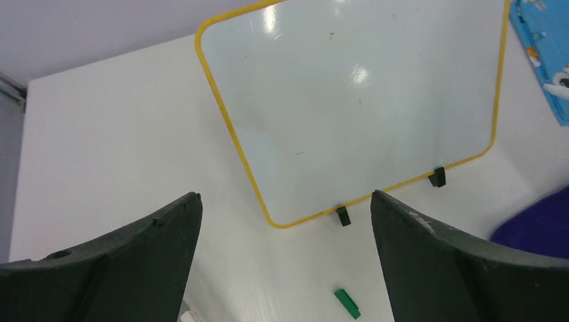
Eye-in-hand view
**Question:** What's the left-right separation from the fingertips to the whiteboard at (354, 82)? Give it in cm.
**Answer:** Right 7.8 cm

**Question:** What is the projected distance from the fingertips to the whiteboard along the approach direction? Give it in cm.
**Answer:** About 19.9 cm

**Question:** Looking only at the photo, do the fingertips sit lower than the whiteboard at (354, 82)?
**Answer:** Yes

